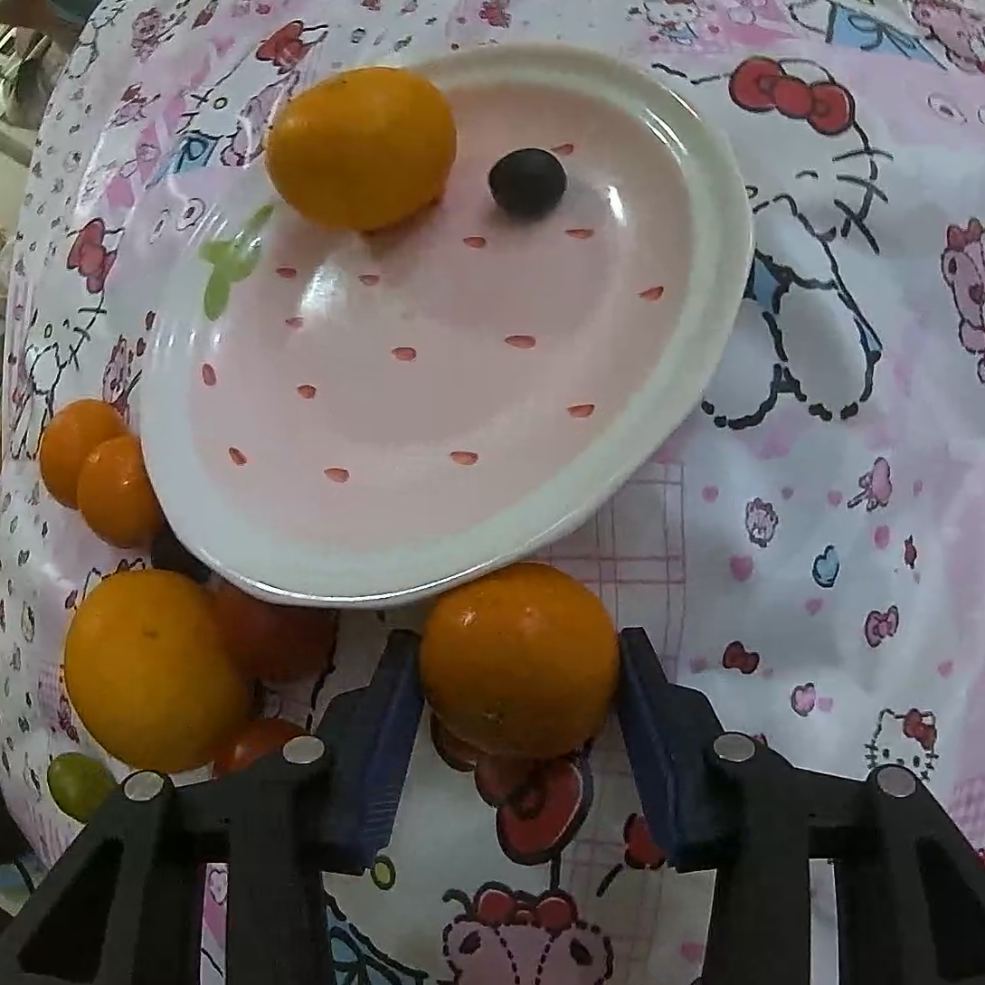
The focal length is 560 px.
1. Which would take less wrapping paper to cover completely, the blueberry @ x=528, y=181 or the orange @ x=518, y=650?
The blueberry.
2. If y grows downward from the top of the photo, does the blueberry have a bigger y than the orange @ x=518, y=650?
No.
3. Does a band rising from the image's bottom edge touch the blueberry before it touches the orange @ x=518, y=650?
No.
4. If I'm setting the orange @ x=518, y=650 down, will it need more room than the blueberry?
Yes.
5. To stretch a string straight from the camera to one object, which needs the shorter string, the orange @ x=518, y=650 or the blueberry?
The orange.
